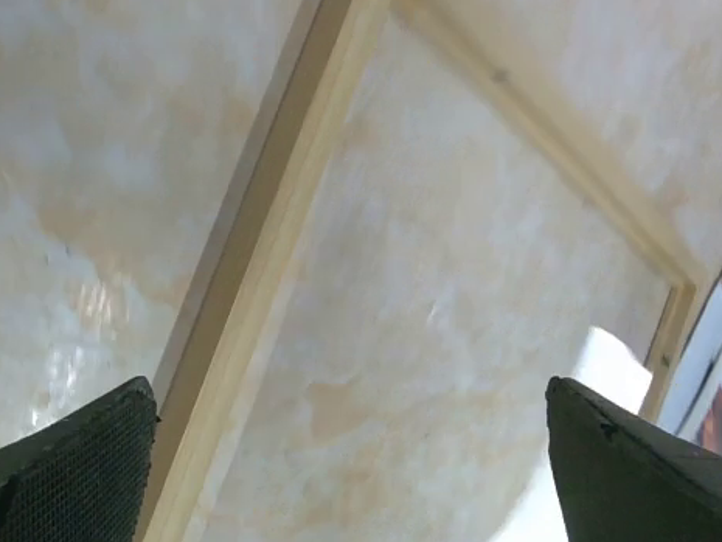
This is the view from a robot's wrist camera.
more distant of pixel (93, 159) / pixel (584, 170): Pixel (584, 170)
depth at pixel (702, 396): 61.3 centimeters
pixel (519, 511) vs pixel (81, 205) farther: Pixel (519, 511)
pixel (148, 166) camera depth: 19.7 centimeters
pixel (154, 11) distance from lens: 19.0 centimeters
